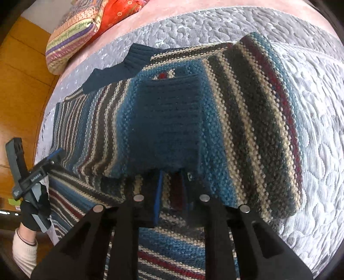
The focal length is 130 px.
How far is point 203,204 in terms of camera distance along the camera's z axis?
7.0 centimetres

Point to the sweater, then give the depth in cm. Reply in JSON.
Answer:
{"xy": [235, 120], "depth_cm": 10.1}

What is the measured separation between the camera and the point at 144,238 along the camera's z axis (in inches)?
4.74

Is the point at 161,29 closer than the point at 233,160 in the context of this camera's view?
No

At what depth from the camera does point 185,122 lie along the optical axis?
11.1cm

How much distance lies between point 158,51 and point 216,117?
0.449 ft

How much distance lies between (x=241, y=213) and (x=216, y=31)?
239 mm

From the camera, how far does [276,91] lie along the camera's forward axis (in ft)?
0.243

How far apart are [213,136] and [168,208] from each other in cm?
8.0

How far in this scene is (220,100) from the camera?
0.111 m

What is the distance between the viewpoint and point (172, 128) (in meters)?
0.112

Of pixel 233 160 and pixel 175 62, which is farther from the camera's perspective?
pixel 175 62

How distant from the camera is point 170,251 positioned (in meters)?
0.106

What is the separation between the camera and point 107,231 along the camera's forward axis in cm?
5.6

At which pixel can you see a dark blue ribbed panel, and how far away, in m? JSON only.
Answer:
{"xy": [168, 120], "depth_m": 0.114}

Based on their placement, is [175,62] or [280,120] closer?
[280,120]

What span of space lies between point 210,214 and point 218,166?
0.162ft

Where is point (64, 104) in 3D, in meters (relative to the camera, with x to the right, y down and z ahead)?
(-0.316, -0.108, 0.277)

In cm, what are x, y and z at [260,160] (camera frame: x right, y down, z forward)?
(6.6, 1.4, 8.2)
